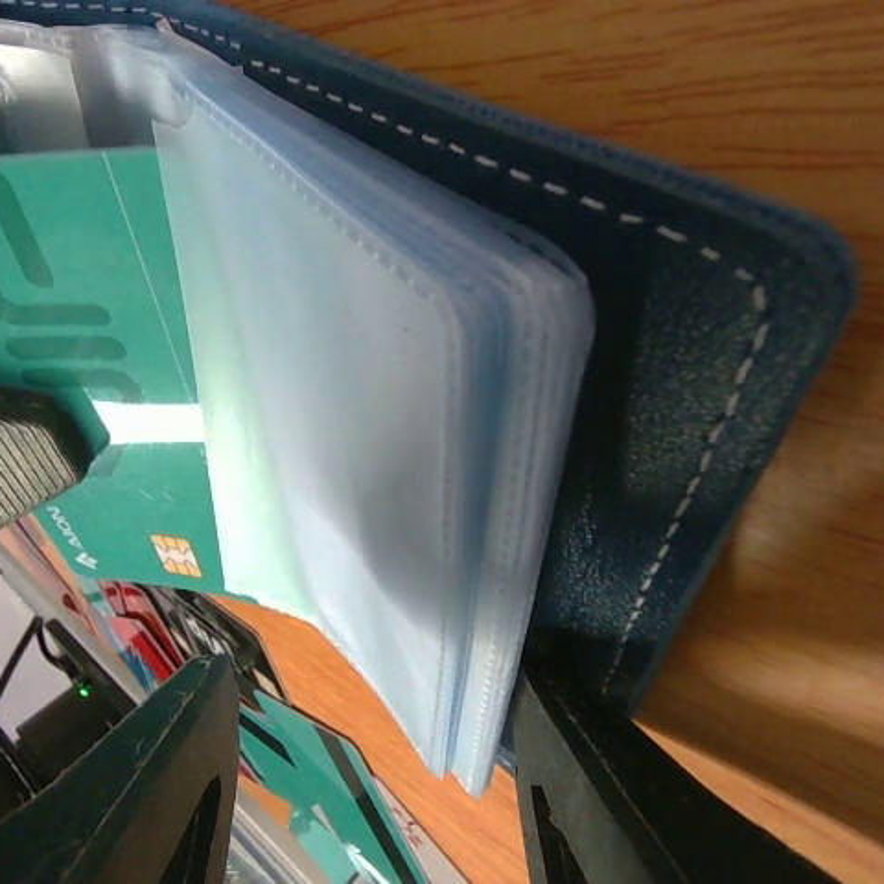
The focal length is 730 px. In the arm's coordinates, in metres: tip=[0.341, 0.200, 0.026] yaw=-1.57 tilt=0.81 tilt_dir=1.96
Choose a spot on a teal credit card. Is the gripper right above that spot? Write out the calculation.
Teal credit card: at (28, 267)
Where the gripper would land: (403, 668)
Offset right in the picture ≈ -0.059 m
Offset up in the picture ≈ 0.042 m
Picture right, in the arm's axes = (cos(yaw), sin(yaw)) = (cos(-1.57), sin(-1.57)) = (0.001, -1.000)
Picture up, in the arm's axes = (-sin(yaw), cos(yaw)) = (1.000, 0.001)
Move = offset right × picture right + offset up × picture up = -0.059 × (0.001, -1.000) + 0.042 × (1.000, 0.001) = (0.042, 0.059) m
New position = tip + move = (0.341, 0.200) + (0.042, 0.059) = (0.383, 0.259) m
Length of the move = √(0.042² + 0.059²) = 0.072 m
Lined up (within 0.02 m)? 0.072 ≥ 0.02, so no
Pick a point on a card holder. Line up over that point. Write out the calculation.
Card holder: at (722, 290)
Where the gripper would land: (403, 668)
Offset right in the picture ≈ 0.020 m
Offset up in the picture ≈ 0.061 m
Picture right, in the arm's axes = (cos(yaw), sin(yaw)) = (cos(-1.57), sin(-1.57)) = (0.001, -1.000)
Picture up, in the arm's axes = (-sin(yaw), cos(yaw)) = (1.000, 0.001)
Move = offset right × picture right + offset up × picture up = 0.020 × (0.001, -1.000) + 0.061 × (1.000, 0.001) = (0.061, -0.020) m
New position = tip + move = (0.341, 0.200) + (0.061, -0.020) = (0.402, 0.180) m
Length of the move = √(0.061² + (-0.020)²) = 0.064 m
Lined up to begin with (within 0.02 m)? 0.064 ≥ 0.02, so no
